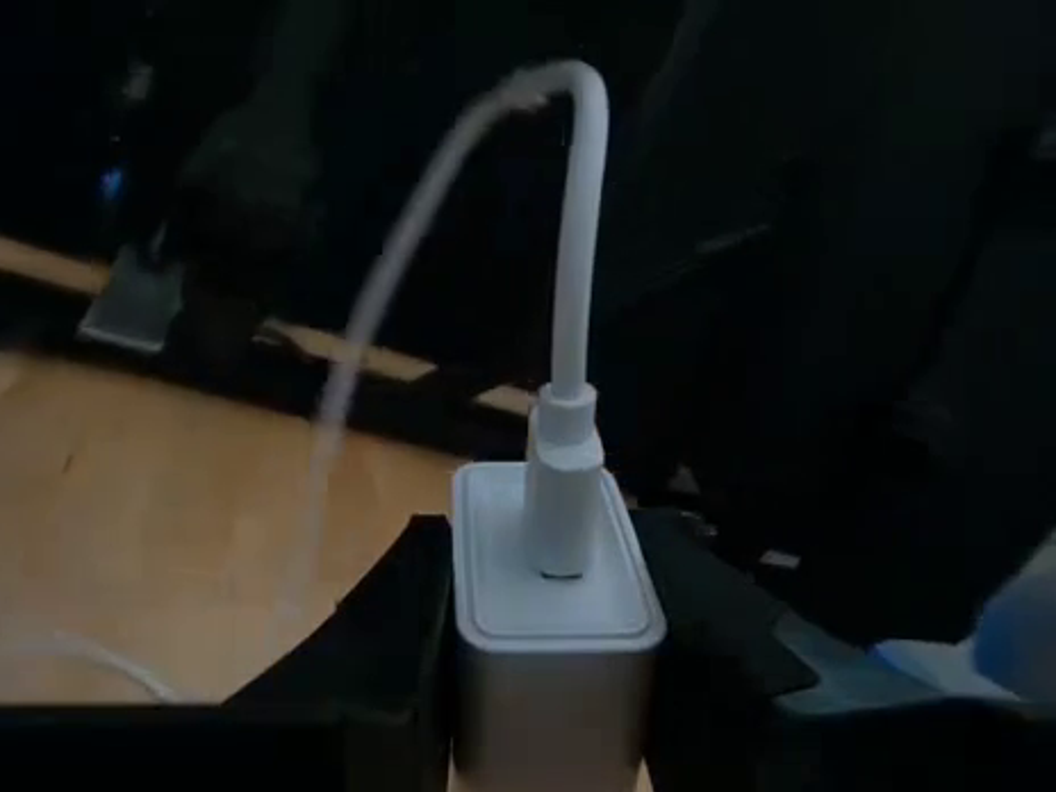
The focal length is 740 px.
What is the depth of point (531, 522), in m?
0.088
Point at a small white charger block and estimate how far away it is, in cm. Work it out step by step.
Pixel: (558, 633)
Edges: (461, 640), (659, 641)
Apparent size = √((659 − 461)² + (641 − 640)²) = 198 px
Real size ≈ 2.1 cm
Distance = focal length × real size / apparent size = 740 × 2.1 / 198 = 7.8 cm
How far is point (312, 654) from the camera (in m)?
0.065
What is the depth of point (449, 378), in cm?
60.7
